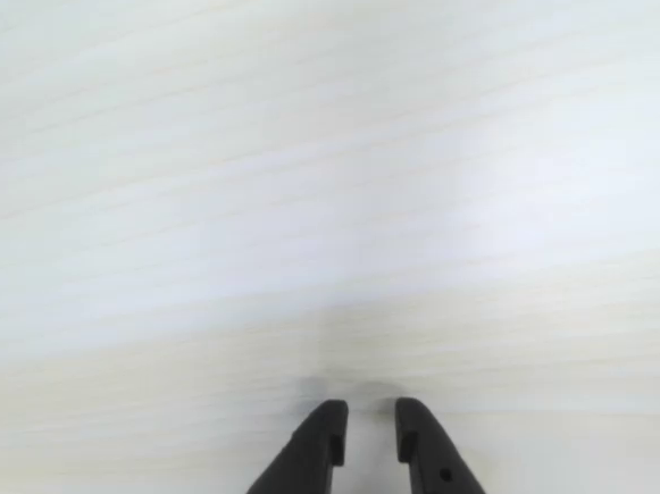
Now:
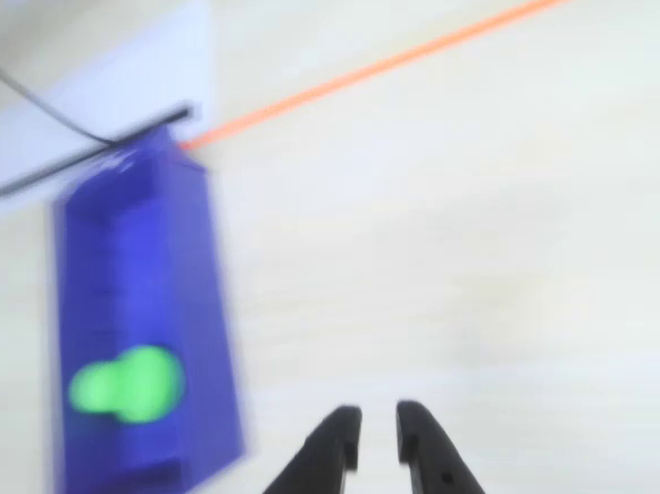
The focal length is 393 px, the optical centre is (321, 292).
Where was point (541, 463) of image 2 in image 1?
[293, 121]
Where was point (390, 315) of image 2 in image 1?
out of view
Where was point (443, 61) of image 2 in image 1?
out of view
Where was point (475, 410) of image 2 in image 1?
[204, 56]
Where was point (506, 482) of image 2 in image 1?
[244, 157]
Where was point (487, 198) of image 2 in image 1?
out of view
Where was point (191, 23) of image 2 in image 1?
out of view
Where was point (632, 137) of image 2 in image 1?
out of view
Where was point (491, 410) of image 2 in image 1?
[227, 51]
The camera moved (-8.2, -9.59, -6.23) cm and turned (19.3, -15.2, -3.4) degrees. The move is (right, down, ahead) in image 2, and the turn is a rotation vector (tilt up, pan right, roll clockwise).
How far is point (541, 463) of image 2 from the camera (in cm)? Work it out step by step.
In image 1: (293, 121)
Lens distortion: small
Without the rotation = (293, 121) rotated by (-19.3, 15.2, 3.4) degrees = (403, 264)
Parallax in y = 264 − 463 = -199 px
Pixels from centre = 264 − 292 = -28 px
Depth = (focal length × move down − pixels from centre × move ahead) ÷ parallax = (393 × (-9.59) − (-28) × (-6.23)) ÷ (-199) = (-3768.87 − 174.44) ÷ (-199) = -3943.31 ÷ (-199) = 19.8 cm
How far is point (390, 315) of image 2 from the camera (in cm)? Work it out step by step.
In image 1: out of view, so can't triangulate
Depth ≈ 25.3 cm
